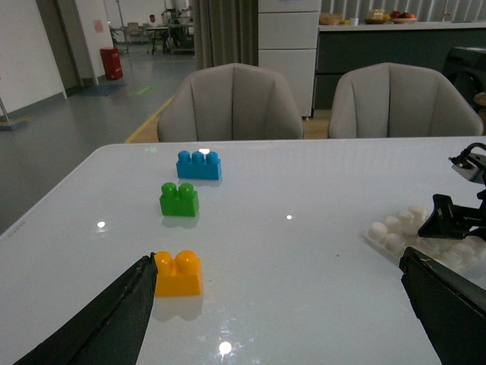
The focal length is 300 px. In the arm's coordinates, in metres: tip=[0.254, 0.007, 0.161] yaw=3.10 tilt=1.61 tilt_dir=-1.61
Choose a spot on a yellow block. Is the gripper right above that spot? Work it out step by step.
Yellow block: pixel (178, 274)
Where the gripper would land: below the picture
Error right in the picture: about -0.086 m
Error up in the picture: about 0.209 m
Picture right, in the arm's axes = (cos(yaw), sin(yaw)) = (cos(3.10), sin(3.10)) = (-0.999, 0.042)
Picture up, in the arm's axes = (-sin(yaw), cos(yaw)) = (-0.042, -0.999)
Move = error right * picture right + error up * picture up = -0.086 * (-0.999, 0.042) + 0.209 * (-0.042, -0.999) = (0.077, -0.212) m
Goal = tip + move = (0.254, 0.007) + (0.077, -0.212) = (0.331, -0.205) m
Length of the move = sqrt(0.077^2 + (-0.212)^2) = 0.226 m
Lined up (within 0.02 m)? 0.226 >= 0.02, so no
